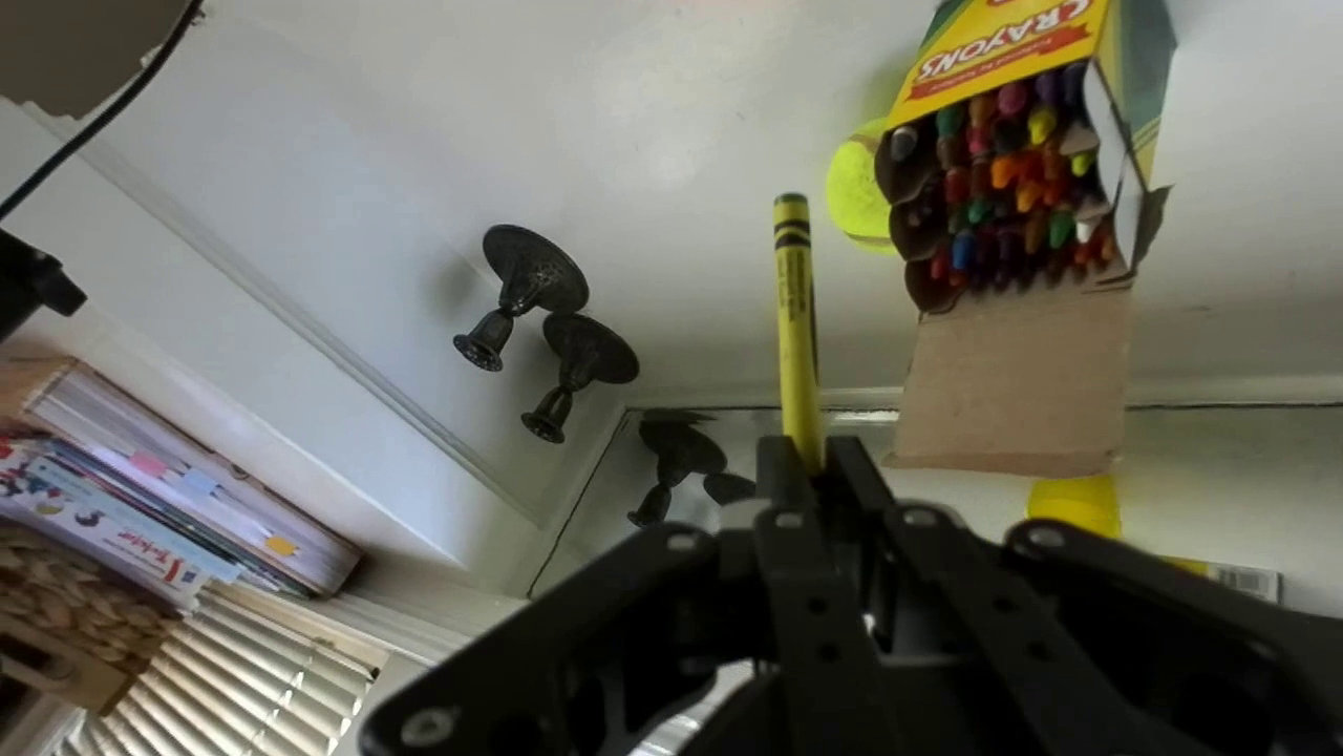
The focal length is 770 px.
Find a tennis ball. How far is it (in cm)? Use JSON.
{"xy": [859, 189], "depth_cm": 34.1}
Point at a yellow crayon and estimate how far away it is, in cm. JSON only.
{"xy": [797, 327], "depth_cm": 17.3}
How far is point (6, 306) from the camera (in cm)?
26.4
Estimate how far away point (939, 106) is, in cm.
25.3
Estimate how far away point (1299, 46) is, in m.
0.277
